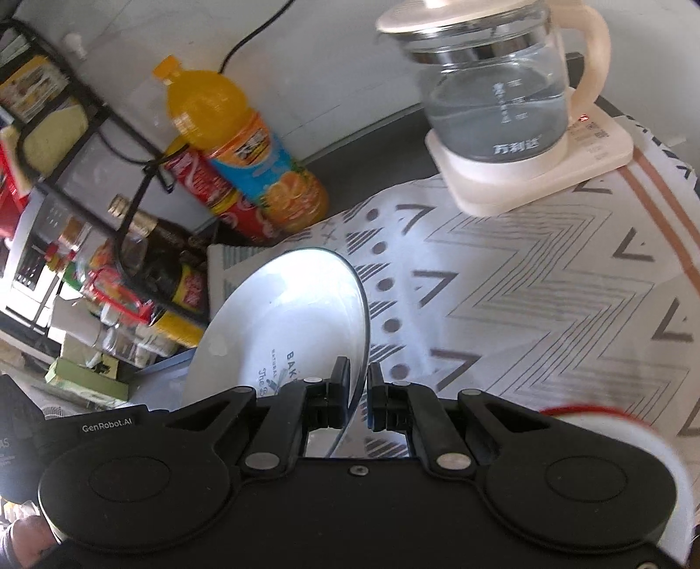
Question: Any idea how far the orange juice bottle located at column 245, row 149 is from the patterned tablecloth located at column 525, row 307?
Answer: I'd say 0.310 m.

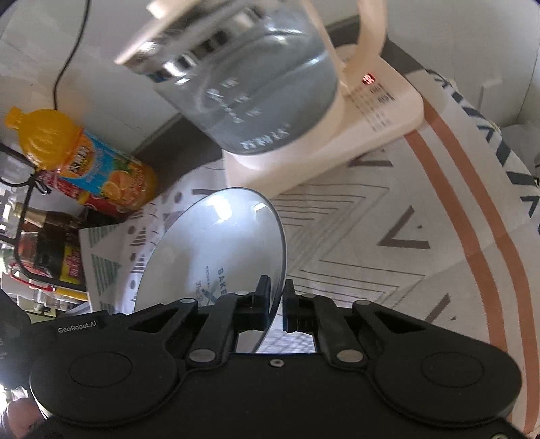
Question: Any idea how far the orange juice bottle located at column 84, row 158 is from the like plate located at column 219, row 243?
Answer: I'd say 0.246 m.

